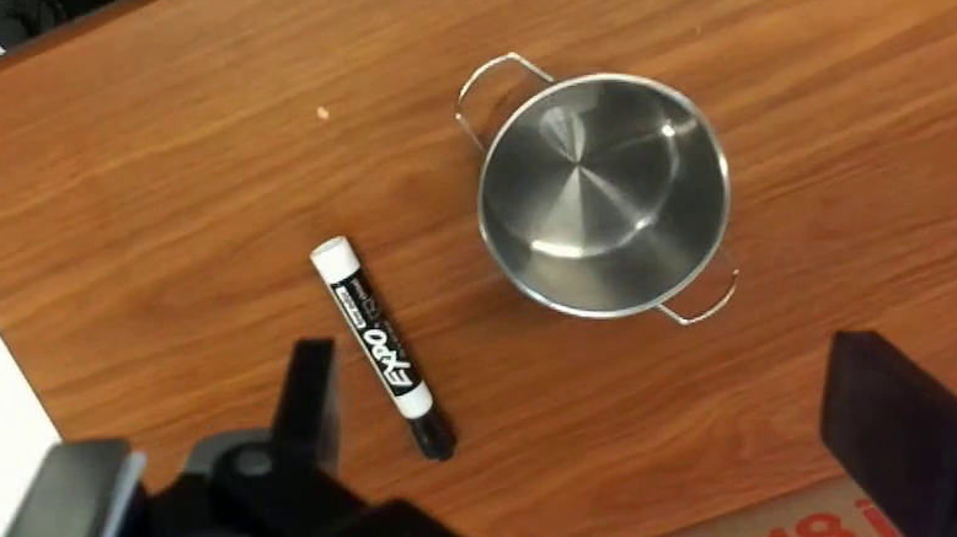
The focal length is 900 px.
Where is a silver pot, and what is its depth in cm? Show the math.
Pixel: (605, 213)
Edge pixels: (478, 180), (730, 201)
Size in the image = √((730 − 478)² + (201 − 180)²) = 253 px
Actual size ≈ 10.8 cm
Depth = focal length × actual size / size in the image = 900 × 10.8 / 253 = 38.4 cm
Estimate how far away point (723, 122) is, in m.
0.399
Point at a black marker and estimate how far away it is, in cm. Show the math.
Pixel: (383, 350)
Edge pixels: (325, 241), (447, 457)
Size in the image = √((447 − 325)² + (457 − 241)²) = 248 px
Actual size ≈ 12.2 cm
Depth = focal length × actual size / size in the image = 900 × 12.2 / 248 = 44.3 cm
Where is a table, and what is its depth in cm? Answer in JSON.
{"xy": [872, 102], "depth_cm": 39.6}
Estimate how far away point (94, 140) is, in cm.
40.6
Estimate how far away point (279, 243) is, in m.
0.419
